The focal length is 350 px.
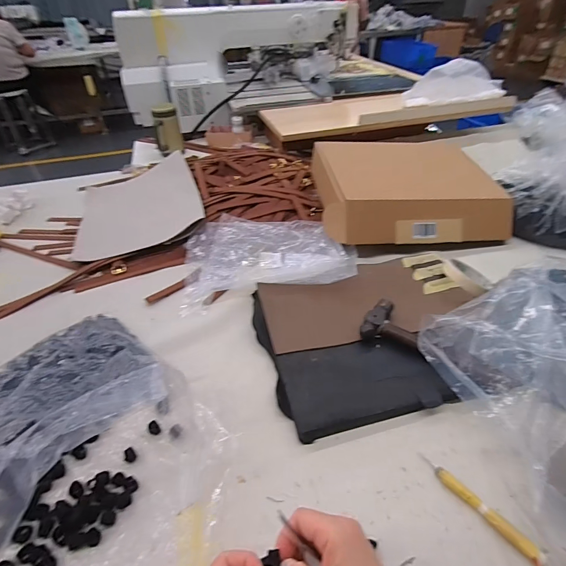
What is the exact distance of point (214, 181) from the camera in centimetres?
87.4

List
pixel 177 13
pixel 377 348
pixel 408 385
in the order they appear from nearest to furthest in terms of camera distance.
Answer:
pixel 408 385
pixel 377 348
pixel 177 13

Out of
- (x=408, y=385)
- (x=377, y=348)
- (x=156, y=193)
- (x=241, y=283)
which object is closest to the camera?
(x=408, y=385)

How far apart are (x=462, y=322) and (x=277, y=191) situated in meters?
0.506

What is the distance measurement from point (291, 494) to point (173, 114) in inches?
44.92

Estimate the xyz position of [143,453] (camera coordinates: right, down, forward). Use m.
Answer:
(-0.161, 0.197, 0.408)

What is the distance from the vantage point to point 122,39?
1251 mm

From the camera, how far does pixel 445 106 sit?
122.4 centimetres

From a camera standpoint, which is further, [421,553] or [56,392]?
[56,392]

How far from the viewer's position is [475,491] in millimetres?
373

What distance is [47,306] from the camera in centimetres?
61.5

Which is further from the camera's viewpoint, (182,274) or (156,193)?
(156,193)

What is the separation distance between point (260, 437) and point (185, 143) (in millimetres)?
1114

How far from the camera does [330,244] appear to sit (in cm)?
68.2

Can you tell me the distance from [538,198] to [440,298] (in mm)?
378

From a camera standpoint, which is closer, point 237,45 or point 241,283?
point 241,283

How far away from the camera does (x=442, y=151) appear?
834 mm

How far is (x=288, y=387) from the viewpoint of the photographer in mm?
451

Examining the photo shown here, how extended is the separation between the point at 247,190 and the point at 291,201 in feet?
0.368

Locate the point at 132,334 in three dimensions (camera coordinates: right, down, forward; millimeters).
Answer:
(-230, 78, 537)

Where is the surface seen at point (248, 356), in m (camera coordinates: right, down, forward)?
(-0.050, 0.107, 0.509)

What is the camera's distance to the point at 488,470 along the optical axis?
38.7cm

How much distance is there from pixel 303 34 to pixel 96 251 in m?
1.280
